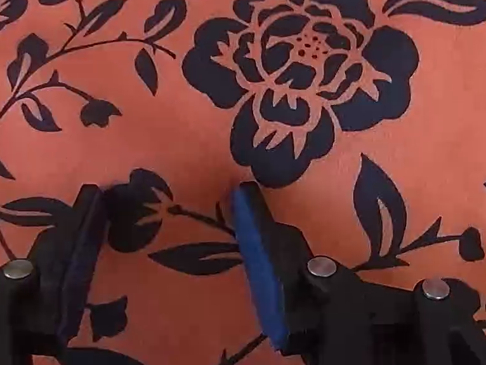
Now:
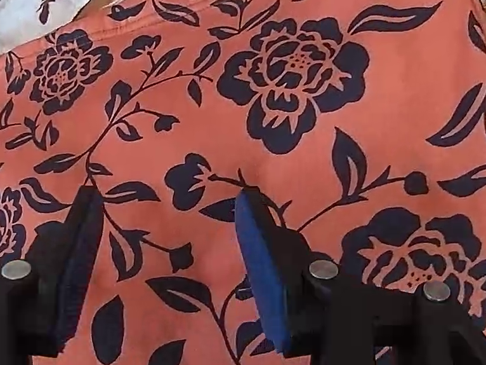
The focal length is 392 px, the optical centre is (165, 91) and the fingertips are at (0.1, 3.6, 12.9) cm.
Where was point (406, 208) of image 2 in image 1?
[462, 280]
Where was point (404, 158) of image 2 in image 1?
[456, 208]
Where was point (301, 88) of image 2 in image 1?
[314, 90]
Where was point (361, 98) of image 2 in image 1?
[403, 115]
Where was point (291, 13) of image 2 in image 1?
out of view
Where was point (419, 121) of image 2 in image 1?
[478, 158]
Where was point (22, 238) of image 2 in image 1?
out of view
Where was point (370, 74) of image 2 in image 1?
[418, 81]
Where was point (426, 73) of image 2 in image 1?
out of view
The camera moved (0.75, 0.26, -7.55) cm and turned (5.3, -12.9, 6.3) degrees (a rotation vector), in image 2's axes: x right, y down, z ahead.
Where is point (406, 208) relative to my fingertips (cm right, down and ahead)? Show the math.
Match in image 1: (462, 280)
Lens distortion: too large to triangulate
Depth by eye ≈ 12.6 cm
Right of the camera ≈ 9.3 cm
Down from the camera ≈ 4.5 cm
From the fingertips = (right, down, depth) − fingertips = (9.3, 4.5, 12.6) − (0.1, 3.6, 12.9) = (9.2, 0.9, -0.3) cm
Would closing now pinch that exact spot? no
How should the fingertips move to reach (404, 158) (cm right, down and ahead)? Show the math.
Match in image 1: (456, 208)
Lens distortion: too large to triangulate
Depth by eye ≈ 13.7 cm
Right of the camera ≈ 9.8 cm
Down from the camera ≈ 2.7 cm
From the fingertips = (right, down, depth) − fingertips = (9.8, 2.7, 13.7) − (0.1, 3.6, 12.9) = (9.7, -0.9, 0.8) cm
Would closing now pinch that exact spot? no
